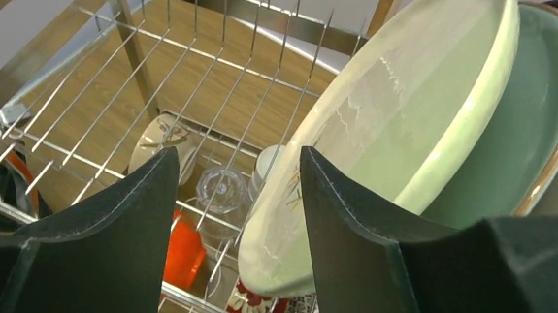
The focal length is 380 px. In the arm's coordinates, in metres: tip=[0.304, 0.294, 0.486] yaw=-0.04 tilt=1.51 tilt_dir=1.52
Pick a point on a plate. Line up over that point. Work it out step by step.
Plate: pixel (390, 108)
Spot straight below the gripper: (232, 303)
Offset right in the image ≈ 0.090 m
Offset up in the image ≈ 0.058 m
Image right, in the arm's axes = (cos(yaw), sin(yaw)) = (cos(-0.04), sin(-0.04)) = (0.999, -0.040)
Image up, in the arm's axes = (-sin(yaw), cos(yaw)) = (0.040, 0.999)
Move = offset right × image right + offset up × image up = 0.090 × (0.999, -0.040) + 0.058 × (0.040, 0.999) = (0.092, 0.054) m
Goal = tip + move = (0.304, 0.294) + (0.092, 0.054) = (0.396, 0.348) m
Length of the move = √(0.092² + 0.054²) = 0.107 m
Already lined up (within 0.02 m)? 0.107 ≥ 0.02, so no
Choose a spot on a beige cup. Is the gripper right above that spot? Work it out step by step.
Beige cup: pixel (179, 138)
Spot straight below the gripper: (232, 303)
Offset right in the image ≈ -0.079 m
Offset up in the image ≈ 0.211 m
Image right, in the arm's axes = (cos(yaw), sin(yaw)) = (cos(-0.04), sin(-0.04)) = (0.999, -0.040)
Image up, in the arm's axes = (-sin(yaw), cos(yaw)) = (0.040, 0.999)
Move = offset right × image right + offset up × image up = -0.079 × (0.999, -0.040) + 0.211 × (0.040, 0.999) = (-0.070, 0.214) m
Goal = tip + move = (0.304, 0.294) + (-0.070, 0.214) = (0.234, 0.508) m
Length of the move = √((-0.070)² + 0.214²) = 0.225 m
Lined up (within 0.02 m)? 0.225 ≥ 0.02, so no
